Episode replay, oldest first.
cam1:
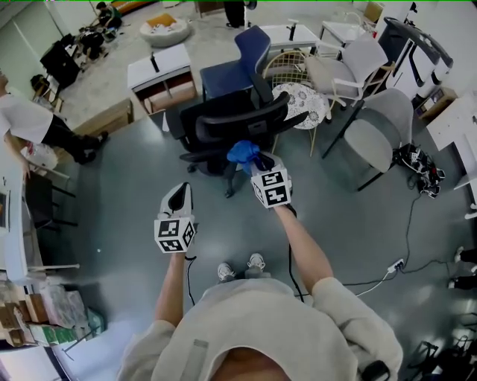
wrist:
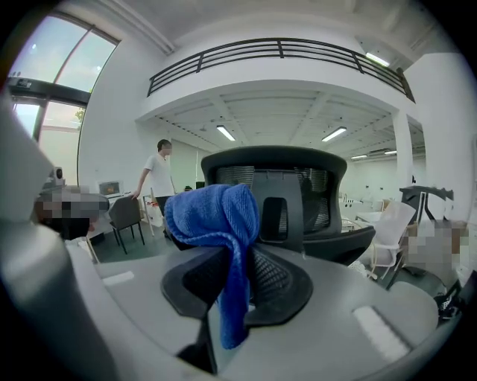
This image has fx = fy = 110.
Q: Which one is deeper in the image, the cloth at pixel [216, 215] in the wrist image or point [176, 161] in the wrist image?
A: point [176, 161] in the wrist image
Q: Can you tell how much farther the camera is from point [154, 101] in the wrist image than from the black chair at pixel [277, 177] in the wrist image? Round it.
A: 1.5 meters
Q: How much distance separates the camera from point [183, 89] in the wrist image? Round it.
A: 1.5 meters
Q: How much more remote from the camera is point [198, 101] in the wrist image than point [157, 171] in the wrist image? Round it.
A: 0.6 meters
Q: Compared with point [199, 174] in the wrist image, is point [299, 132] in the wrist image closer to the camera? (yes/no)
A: yes
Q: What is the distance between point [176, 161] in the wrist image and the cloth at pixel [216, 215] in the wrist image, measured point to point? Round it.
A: 4.3 meters
